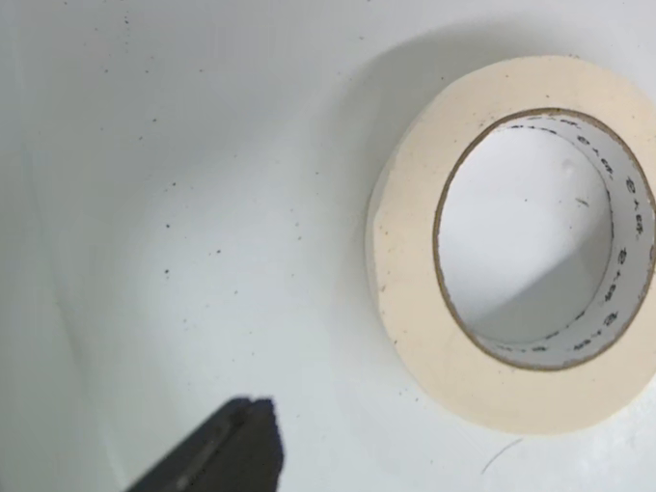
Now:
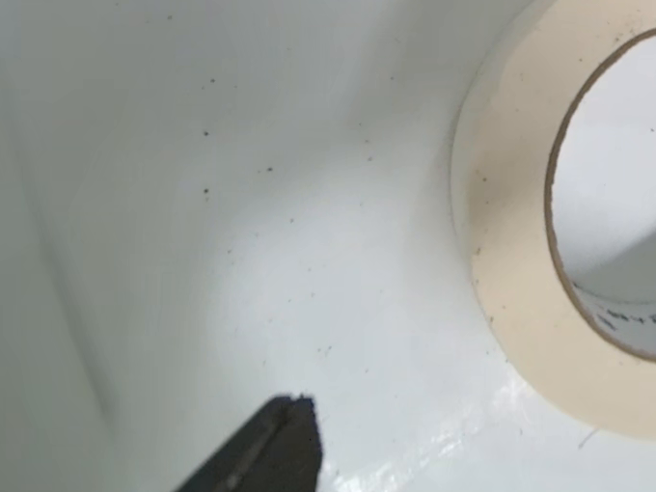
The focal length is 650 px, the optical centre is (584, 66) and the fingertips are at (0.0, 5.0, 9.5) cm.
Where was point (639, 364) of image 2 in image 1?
[514, 372]
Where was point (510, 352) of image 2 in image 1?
[412, 370]
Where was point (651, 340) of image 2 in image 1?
[526, 357]
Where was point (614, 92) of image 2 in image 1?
[490, 169]
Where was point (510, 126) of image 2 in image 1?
[403, 192]
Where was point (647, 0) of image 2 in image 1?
[502, 95]
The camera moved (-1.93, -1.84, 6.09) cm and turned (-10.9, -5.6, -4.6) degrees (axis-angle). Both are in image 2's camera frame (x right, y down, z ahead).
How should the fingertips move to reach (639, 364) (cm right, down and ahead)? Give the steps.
In image 1: (514, 372)
Lens distortion: small
Without the rotation = (514, 372) rotated by (10.9, 5.6, 4.6) degrees = (563, 227)
Disparity in y = 227 - 364 = -137 px
Pixels from centre = 227 - 66 = 161 px
Depth = (focal length × move down - pixels from centre × move ahead) / disparity = (650 × (-1.84) - 161 × 6.09) / (-137) = (-1196 - 980.49) / (-137) = -2176.49 / (-137) = 15.9 cm
Right of the camera ≈ 1.3 cm
Down from the camera ≈ 6.8 cm
Offset = (right, down, depth) - fingertips = (1.3, 6.8, 15.9) - (0.0, 5.0, 9.5) = (1.3, 1.8, 6.4) cm
Between the fingers? no
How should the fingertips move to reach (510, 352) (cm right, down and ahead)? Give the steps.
In image 1: (412, 370)
Lens distortion: small
Without the rotation = (412, 370) rotated by (10.9, 5.6, 4.6) degrees = (470, 215)
Disparity in y = 215 - 352 = -137 px
Pixels from centre = 215 - 66 = 149 px
Depth = (focal length × move down - pixels from centre × move ahead) / disparity = (650 × (-1.84) - 149 × 6.09) / (-137) = (-1196 - 907.41) / (-137) = -2103.41 / (-137) = 15.4 cm
Right of the camera ≈ -1.7 cm
Down from the camera ≈ 6.4 cm
Offset = (right, down, depth) - fingertips = (-1.7, 6.4, 15.4) - (0.0, 5.0, 9.5) = (-1.7, 1.4, 5.9) cm
Between the fingers? no
